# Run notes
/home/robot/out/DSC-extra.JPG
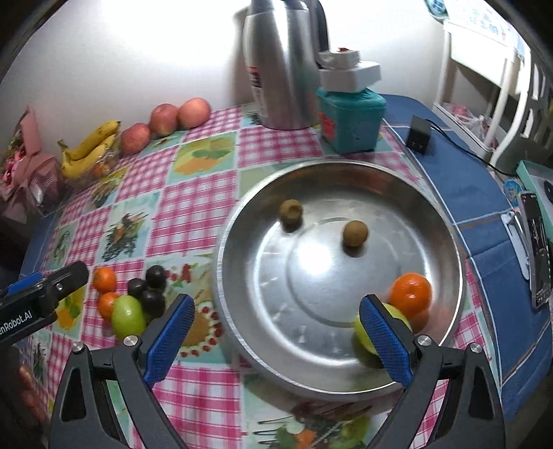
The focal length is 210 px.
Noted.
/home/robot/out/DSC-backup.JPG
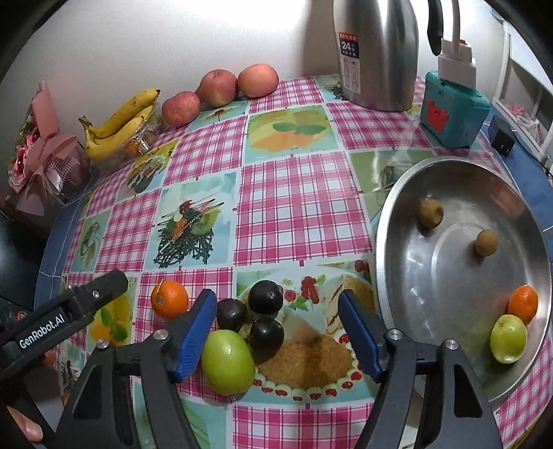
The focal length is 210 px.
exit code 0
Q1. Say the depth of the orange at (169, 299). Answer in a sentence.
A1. Seen from the camera, the orange at (169, 299) lies at a depth of 0.155 metres.

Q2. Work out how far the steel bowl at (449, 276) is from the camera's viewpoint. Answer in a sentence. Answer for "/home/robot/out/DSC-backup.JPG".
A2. Relative to the camera, the steel bowl at (449, 276) sits at a depth of 0.133 metres.

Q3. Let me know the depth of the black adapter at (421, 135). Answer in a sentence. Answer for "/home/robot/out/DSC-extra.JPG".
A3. The black adapter at (421, 135) appears at a camera distance of 0.235 metres.

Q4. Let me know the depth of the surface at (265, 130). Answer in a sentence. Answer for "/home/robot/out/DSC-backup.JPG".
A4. The surface at (265, 130) is at a depth of 0.257 metres.

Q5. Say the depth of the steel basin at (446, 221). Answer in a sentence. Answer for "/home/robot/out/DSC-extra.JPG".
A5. From the look of it, the steel basin at (446, 221) is 0.159 metres from the camera.

